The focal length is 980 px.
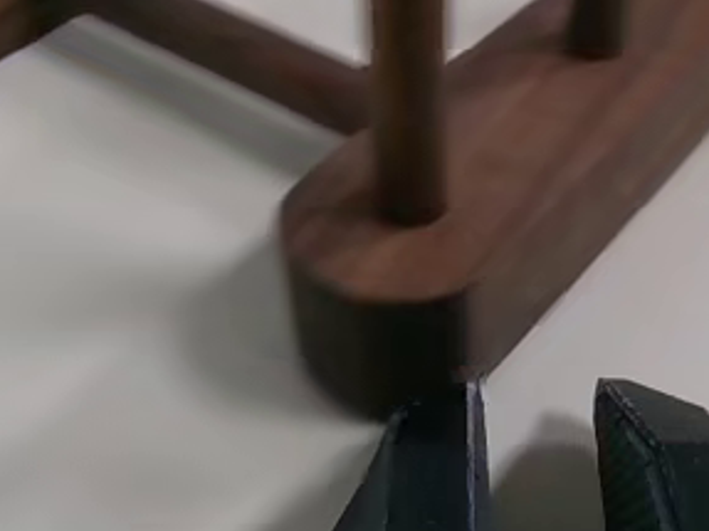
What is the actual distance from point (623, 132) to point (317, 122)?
0.043m

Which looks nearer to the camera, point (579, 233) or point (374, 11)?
point (374, 11)

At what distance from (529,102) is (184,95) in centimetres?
6.1

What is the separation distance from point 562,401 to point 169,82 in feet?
0.272

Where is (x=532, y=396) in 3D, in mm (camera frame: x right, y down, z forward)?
(20, 15, 108)

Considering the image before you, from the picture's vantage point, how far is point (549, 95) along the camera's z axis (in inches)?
4.53

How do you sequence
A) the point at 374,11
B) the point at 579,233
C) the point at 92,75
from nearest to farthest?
the point at 374,11, the point at 579,233, the point at 92,75

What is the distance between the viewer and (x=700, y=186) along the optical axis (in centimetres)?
13.3

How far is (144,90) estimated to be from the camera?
15.5cm

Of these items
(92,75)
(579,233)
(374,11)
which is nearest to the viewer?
(374,11)

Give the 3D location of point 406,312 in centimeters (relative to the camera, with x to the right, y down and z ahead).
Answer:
(0.5, 0.4, 9.3)

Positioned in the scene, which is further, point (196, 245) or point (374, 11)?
point (196, 245)

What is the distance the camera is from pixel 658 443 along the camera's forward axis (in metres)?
0.076

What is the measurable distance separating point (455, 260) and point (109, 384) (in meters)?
0.042

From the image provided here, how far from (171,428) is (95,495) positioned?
1.1 centimetres

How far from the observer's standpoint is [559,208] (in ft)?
0.338

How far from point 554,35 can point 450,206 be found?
0.119ft

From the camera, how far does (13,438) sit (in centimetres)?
10.5

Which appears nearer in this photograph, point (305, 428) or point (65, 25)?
point (305, 428)

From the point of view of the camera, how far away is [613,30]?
0.118 m

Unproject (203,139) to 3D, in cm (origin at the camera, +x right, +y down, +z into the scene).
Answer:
(-2.1, -1.8, 14.4)

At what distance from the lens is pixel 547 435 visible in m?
0.104

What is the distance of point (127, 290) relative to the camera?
0.120m
